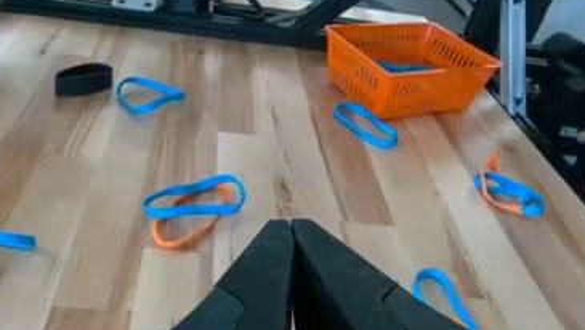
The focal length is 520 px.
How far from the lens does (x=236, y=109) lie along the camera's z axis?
0.479 m

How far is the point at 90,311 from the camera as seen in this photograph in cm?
27.4

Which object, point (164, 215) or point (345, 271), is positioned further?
point (164, 215)

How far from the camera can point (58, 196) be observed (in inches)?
13.37

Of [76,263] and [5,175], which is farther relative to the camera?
[5,175]

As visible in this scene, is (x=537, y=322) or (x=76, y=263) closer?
(x=76, y=263)

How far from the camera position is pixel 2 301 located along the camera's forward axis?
0.875 ft

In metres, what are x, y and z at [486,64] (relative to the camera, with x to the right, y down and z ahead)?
(0.195, -0.102, 0.541)

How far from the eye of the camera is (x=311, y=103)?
51.6cm

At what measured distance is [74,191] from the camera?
0.347 m

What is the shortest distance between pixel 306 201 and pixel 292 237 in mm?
296

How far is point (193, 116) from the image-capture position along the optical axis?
1.491 ft

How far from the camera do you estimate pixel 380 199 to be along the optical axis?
411 millimetres

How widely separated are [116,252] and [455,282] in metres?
0.220

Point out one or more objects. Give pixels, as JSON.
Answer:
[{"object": "orange basket", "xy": [409, 64]}]

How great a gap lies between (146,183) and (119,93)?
0.126m

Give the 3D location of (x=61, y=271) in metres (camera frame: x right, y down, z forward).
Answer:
(-0.134, 0.062, 0.292)
